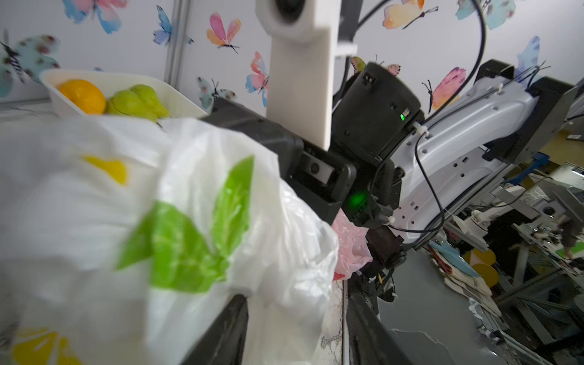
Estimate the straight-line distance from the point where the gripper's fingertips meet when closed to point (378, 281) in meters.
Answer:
0.433

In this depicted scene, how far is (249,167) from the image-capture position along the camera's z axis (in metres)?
0.068

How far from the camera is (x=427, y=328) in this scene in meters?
0.479

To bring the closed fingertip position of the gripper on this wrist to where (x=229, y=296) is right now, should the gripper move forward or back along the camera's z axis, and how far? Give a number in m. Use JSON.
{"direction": "back", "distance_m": 0.019}

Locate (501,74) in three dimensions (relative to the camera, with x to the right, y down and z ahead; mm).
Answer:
(257, -131, 255)

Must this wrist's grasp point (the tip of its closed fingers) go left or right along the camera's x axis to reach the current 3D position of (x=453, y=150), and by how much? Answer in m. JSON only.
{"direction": "right", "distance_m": 0.179}

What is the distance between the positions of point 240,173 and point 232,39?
2.391ft

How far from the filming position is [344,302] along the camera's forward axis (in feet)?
1.372

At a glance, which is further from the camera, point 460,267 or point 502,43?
point 460,267

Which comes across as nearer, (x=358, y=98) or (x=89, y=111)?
(x=358, y=98)

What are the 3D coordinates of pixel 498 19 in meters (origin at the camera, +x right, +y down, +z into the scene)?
(0.488, -0.374, 0.491)

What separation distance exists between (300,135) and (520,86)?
0.293 m

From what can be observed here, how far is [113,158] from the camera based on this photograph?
0.051m

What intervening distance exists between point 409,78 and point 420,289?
1.823ft

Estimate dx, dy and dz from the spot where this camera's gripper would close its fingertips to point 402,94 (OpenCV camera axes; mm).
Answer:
(80, -114, 56)

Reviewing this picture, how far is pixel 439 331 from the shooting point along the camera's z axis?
49.0 cm

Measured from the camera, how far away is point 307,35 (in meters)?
0.081

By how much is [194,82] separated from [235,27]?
0.227 meters

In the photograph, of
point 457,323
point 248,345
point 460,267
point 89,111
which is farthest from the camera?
point 460,267

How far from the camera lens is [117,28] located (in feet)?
1.643

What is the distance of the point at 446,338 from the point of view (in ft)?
1.592

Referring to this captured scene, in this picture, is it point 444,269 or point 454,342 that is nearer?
point 454,342

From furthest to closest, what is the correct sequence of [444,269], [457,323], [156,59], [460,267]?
[460,267] > [444,269] > [156,59] > [457,323]

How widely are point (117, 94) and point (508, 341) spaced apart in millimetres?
1146

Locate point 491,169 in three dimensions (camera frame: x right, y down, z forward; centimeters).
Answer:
(27.0, -2.1, 28.0)

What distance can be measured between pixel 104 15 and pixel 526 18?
977 mm

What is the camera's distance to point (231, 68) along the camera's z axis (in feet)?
2.203
